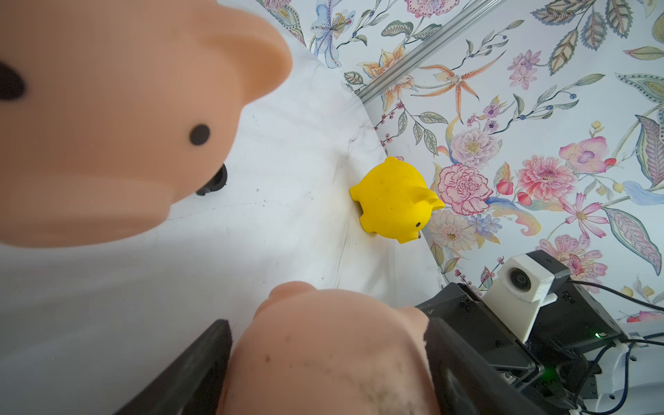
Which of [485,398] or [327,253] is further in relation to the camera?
[327,253]

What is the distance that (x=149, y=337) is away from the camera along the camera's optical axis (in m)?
0.104

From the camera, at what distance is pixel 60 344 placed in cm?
8.4

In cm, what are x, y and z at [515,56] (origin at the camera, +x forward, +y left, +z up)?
(63.8, -51.2, 37.6)

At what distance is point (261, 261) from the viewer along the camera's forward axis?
6.78 inches

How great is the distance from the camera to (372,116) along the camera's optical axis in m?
0.834

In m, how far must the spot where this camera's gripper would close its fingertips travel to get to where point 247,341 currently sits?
0.032

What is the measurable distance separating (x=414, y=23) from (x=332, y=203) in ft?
2.048

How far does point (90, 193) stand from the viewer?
0.190 ft

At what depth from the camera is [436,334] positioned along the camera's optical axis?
3.40 inches

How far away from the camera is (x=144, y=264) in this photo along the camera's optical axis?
4.48 inches

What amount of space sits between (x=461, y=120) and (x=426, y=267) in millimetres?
435

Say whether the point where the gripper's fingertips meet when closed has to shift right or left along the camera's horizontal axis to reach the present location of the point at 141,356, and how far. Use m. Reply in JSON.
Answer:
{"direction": "left", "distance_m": 0.081}

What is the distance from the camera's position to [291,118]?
1.009 ft

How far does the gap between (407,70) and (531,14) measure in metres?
0.324

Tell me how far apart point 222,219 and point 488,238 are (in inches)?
29.77

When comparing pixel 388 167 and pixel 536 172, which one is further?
pixel 536 172

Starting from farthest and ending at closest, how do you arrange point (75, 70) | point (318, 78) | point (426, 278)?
point (426, 278)
point (318, 78)
point (75, 70)

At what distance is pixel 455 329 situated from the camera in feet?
0.803

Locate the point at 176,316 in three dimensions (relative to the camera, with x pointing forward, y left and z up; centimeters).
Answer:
(11.6, 7.6, -5.3)

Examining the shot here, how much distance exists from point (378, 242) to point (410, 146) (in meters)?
0.500

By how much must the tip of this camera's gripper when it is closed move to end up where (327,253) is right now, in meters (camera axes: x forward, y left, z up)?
(0.151, 0.002, 0.000)

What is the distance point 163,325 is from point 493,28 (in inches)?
36.62

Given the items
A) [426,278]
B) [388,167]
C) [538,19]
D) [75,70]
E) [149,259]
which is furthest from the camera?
[538,19]

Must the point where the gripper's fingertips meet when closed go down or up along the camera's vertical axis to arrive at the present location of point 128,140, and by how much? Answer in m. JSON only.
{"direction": "up", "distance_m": 0.065}

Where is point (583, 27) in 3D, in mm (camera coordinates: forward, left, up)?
(574, -630, 406)

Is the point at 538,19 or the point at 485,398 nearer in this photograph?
the point at 485,398
